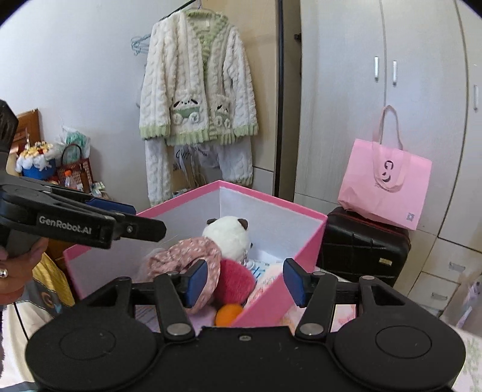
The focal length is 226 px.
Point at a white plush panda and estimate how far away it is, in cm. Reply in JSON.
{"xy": [228, 233], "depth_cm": 30.4}
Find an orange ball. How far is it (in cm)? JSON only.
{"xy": [228, 313], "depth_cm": 23.7}
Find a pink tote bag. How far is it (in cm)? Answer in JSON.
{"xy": [386, 187], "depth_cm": 66.2}
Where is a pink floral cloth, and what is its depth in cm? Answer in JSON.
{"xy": [193, 250], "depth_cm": 24.5}
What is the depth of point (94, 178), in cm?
118.2
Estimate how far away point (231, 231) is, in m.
0.31
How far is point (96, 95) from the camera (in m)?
0.99
